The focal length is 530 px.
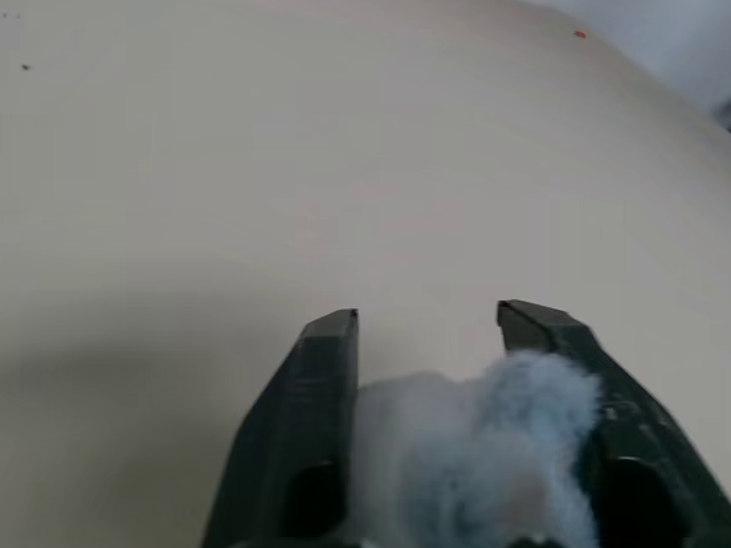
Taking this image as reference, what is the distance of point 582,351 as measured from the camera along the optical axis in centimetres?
7.5

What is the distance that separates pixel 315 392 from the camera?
0.073m

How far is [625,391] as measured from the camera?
70 mm

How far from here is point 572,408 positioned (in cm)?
6.6

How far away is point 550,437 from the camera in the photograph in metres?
0.065

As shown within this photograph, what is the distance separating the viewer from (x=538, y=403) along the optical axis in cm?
6.7

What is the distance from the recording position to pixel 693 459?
0.063 metres

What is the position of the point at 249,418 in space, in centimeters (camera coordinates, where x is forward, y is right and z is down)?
(7.1, -1.6, 2.0)

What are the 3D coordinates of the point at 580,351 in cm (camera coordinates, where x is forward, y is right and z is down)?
(7.5, 3.1, 1.1)

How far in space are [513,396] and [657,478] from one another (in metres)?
0.019

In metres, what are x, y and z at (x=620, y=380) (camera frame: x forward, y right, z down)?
(0.071, 0.035, 0.015)

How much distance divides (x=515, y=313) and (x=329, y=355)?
1.51 inches

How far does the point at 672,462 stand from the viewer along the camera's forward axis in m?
0.062

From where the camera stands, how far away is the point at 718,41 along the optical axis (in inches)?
32.38
